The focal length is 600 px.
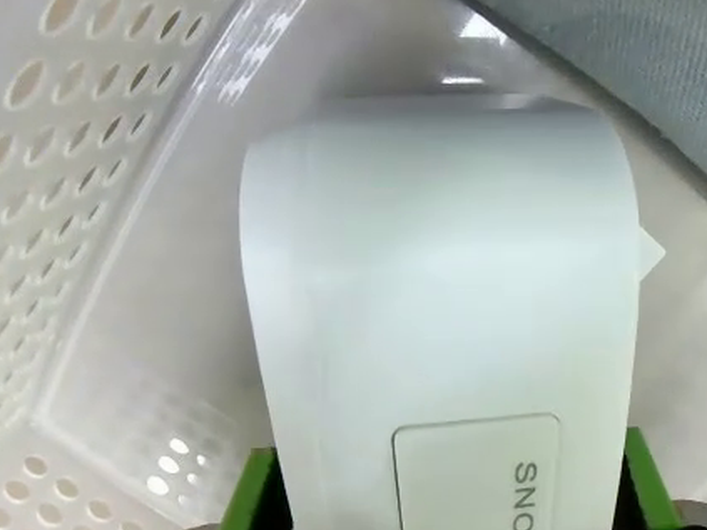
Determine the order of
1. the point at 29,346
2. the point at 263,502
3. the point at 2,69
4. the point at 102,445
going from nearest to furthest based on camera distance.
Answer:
the point at 2,69 → the point at 263,502 → the point at 29,346 → the point at 102,445

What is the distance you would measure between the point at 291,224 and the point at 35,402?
132mm

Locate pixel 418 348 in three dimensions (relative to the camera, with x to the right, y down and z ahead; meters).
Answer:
(0.009, 0.011, 0.080)

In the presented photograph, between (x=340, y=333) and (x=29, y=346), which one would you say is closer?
(x=340, y=333)

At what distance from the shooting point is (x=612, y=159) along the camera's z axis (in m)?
0.080

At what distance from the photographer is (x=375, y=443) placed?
85 mm

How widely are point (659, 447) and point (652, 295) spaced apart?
4.9 centimetres

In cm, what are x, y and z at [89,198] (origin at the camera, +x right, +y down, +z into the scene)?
(-5.9, -1.5, 12.7)

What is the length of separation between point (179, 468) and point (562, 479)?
122mm

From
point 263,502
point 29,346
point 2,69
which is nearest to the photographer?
point 2,69

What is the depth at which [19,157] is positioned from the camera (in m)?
0.092

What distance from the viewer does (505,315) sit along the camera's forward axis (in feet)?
0.255

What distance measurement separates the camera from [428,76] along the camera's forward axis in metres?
0.130

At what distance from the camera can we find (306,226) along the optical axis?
78mm

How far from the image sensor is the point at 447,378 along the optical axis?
0.081m

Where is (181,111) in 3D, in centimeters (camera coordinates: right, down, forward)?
(-4.1, -3.7, 13.7)

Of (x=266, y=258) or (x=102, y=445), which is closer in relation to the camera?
(x=266, y=258)

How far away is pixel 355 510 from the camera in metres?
0.090

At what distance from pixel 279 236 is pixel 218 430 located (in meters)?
0.103

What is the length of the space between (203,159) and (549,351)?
0.313 feet

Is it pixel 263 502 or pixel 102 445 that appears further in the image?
pixel 102 445

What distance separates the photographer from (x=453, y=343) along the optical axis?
79 millimetres
